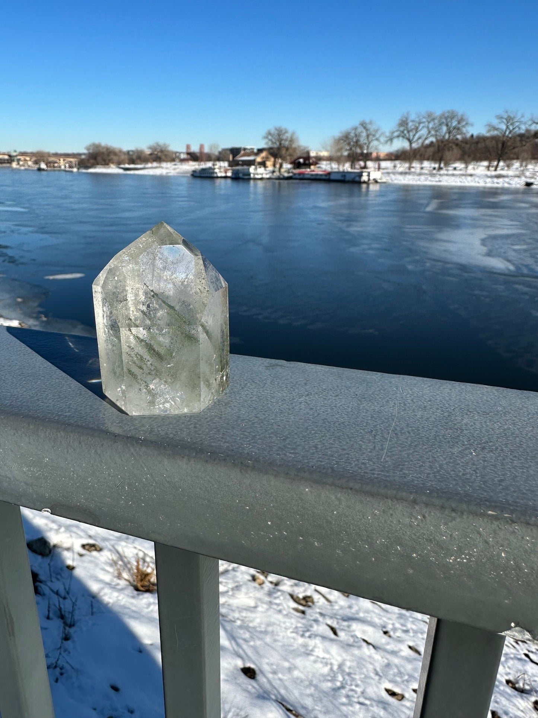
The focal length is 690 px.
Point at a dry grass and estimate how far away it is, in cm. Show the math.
Location: (136, 571)
Opposite edges: (116, 553), (156, 586)
Span in pixels = sqrt((156 - 116)**2 + (586 - 553)**2) = 52 px
Physical span ~ 30.0 cm
Distance = focal length * physical span / span in pixels = 690 * 30.0 / 52 = 398.1 cm
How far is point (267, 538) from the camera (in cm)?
369.7
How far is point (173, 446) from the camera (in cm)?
370.0
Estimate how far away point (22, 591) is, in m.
3.729
